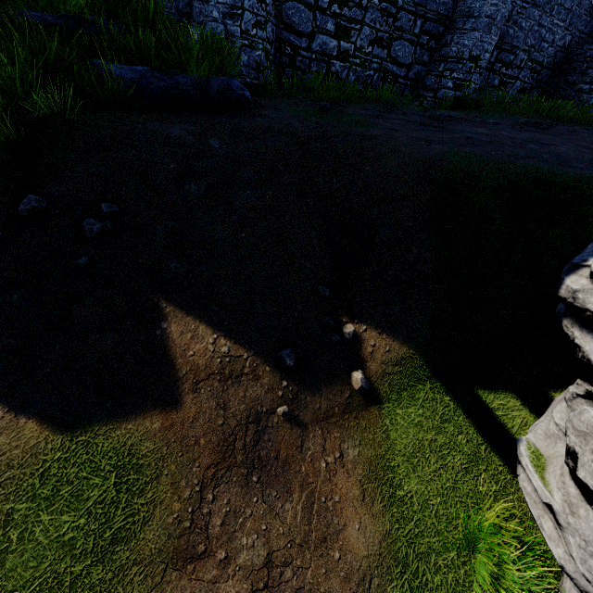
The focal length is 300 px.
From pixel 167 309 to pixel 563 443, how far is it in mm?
5769

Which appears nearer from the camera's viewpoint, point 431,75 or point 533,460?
point 533,460

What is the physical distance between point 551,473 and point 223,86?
956 cm

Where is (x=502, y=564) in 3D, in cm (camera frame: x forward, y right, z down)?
(391, 272, 353)

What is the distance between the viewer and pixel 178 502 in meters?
3.48

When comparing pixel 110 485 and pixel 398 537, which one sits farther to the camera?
pixel 398 537

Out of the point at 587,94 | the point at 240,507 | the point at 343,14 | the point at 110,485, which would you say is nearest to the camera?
the point at 110,485

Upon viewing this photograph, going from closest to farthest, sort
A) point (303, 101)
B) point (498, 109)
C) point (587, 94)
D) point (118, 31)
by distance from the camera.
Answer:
point (118, 31)
point (303, 101)
point (498, 109)
point (587, 94)

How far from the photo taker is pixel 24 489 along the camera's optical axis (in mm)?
3131

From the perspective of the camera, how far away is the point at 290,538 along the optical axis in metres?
3.73

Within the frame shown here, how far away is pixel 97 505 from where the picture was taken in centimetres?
323

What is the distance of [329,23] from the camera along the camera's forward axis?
11.4 m

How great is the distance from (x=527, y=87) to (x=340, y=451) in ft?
71.9

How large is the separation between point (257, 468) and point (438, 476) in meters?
2.88

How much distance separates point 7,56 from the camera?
16.4ft

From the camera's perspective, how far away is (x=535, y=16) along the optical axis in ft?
46.0

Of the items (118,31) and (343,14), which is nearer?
(118,31)

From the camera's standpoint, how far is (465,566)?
164 inches

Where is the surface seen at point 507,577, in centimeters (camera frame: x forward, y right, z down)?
(385, 273, 365)

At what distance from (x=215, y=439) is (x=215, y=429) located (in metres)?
0.12

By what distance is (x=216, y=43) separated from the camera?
23.0ft

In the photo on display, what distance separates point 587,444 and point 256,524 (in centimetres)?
387

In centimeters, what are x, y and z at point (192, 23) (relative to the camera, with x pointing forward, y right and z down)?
(986, -347, -907)
